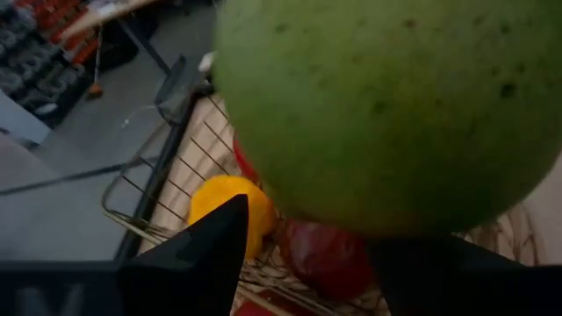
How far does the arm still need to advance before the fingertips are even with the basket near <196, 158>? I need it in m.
0.336

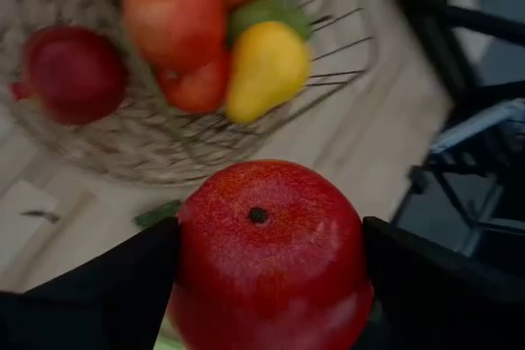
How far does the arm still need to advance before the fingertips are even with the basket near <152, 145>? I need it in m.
0.232

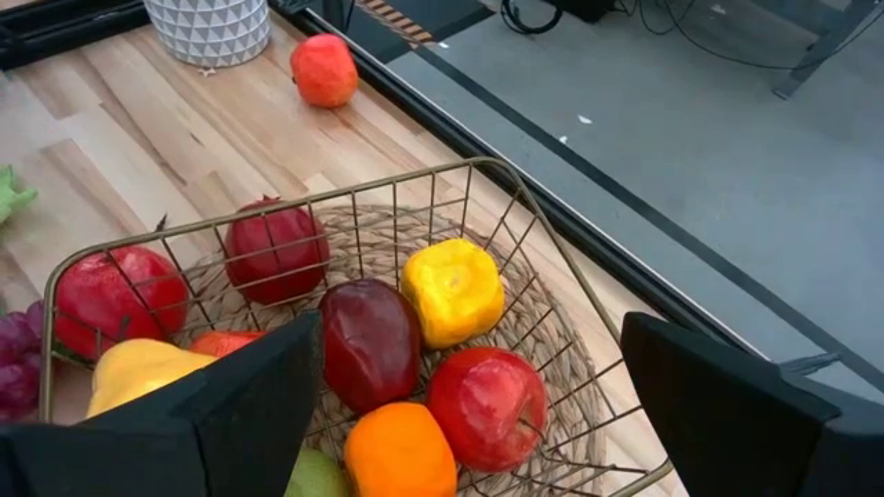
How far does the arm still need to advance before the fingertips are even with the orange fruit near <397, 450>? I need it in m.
0.104

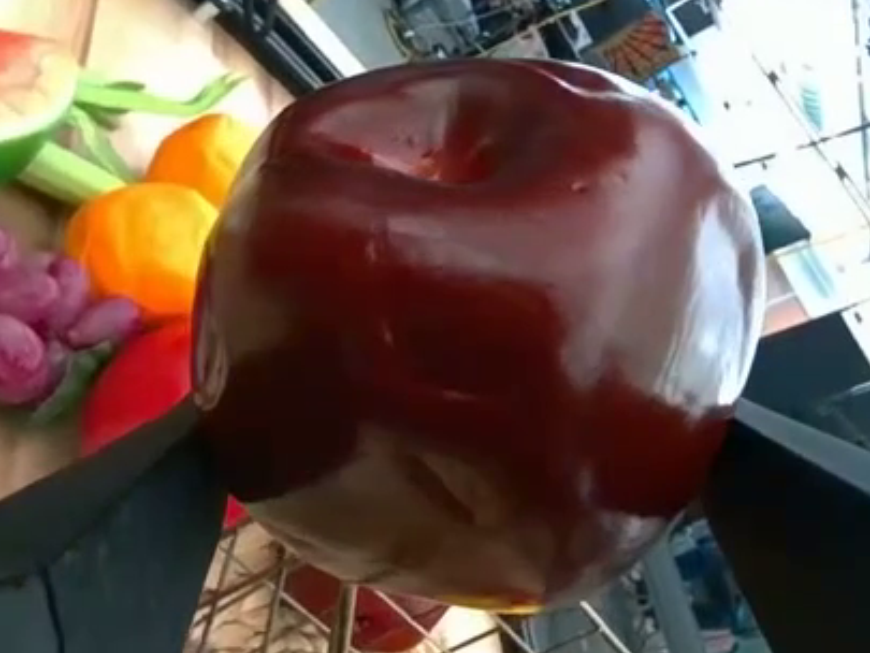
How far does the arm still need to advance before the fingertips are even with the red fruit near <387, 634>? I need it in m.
0.135

